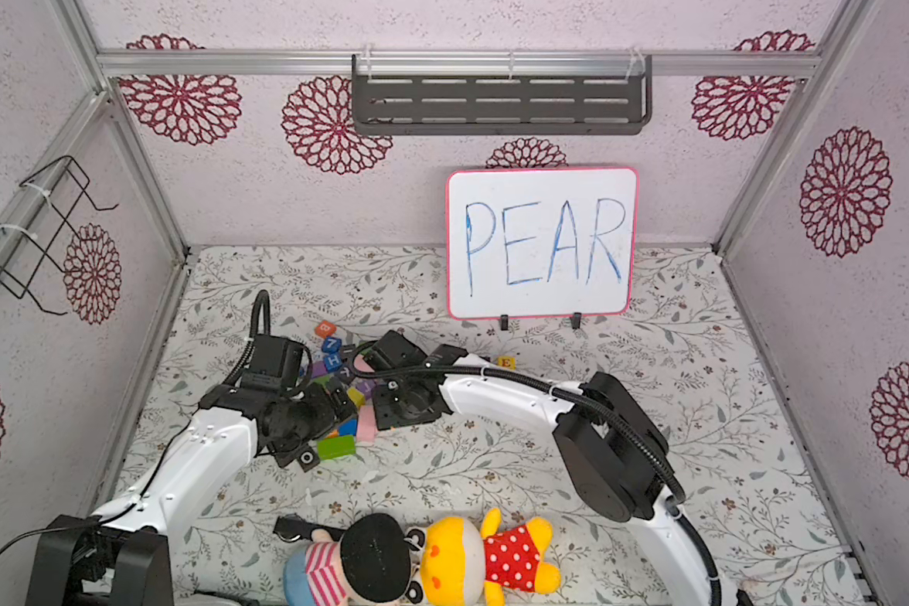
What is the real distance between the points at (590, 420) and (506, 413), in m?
0.091
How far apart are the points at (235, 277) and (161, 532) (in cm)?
79.9
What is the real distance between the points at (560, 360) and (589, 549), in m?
0.334
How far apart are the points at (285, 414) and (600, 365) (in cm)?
61.3
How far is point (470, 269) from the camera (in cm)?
106.5
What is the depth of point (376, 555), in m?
0.746
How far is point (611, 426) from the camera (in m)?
0.628
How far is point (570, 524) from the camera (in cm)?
87.0
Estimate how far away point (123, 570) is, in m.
0.416
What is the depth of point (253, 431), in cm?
60.0
